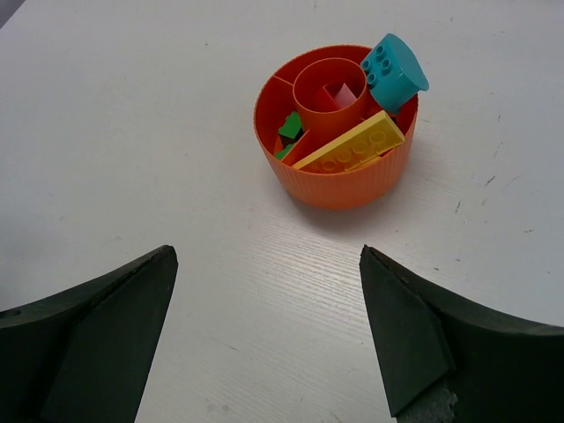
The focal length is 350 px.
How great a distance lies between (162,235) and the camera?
41.0cm

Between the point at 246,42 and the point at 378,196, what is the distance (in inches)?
13.09

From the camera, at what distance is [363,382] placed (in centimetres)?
30.0

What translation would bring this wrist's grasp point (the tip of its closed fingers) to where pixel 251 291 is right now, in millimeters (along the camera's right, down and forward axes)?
(-25, 60, 208)

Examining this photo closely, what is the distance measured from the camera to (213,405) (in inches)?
12.61

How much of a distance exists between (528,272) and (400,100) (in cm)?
19.1

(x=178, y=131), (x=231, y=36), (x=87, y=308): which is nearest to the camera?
(x=87, y=308)

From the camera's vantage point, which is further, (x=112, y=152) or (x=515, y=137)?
(x=112, y=152)

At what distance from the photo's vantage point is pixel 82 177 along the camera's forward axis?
1.576 feet

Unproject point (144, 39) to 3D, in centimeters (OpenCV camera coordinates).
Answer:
(-23.4, -30.0, 57.8)

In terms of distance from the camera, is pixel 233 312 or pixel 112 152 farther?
pixel 112 152

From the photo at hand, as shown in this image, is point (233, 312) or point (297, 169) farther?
point (233, 312)

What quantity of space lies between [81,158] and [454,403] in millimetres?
550

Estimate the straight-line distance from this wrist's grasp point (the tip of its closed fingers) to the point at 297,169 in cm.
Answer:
15.5

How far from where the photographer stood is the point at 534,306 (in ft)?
0.962

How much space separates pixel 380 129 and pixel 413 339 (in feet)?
0.686

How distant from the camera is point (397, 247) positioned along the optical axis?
0.341 m

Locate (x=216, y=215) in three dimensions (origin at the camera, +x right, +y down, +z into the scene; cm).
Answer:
(-7.7, -0.1, 40.4)

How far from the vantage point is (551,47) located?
15.43 inches

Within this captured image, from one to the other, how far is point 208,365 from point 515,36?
50.9cm

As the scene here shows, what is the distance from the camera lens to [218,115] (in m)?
0.468

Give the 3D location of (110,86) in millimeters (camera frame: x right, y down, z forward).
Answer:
(-275, -208, 548)

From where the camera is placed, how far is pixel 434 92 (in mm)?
403

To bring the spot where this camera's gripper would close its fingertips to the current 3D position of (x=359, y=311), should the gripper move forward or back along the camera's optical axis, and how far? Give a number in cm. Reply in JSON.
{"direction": "forward", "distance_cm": 17.5}

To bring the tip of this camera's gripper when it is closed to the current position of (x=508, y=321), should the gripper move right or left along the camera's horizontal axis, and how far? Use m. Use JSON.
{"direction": "right", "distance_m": 0.056}

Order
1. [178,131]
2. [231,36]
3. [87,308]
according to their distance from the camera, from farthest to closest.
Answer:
[231,36] → [178,131] → [87,308]

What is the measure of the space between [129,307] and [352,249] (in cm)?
27.2
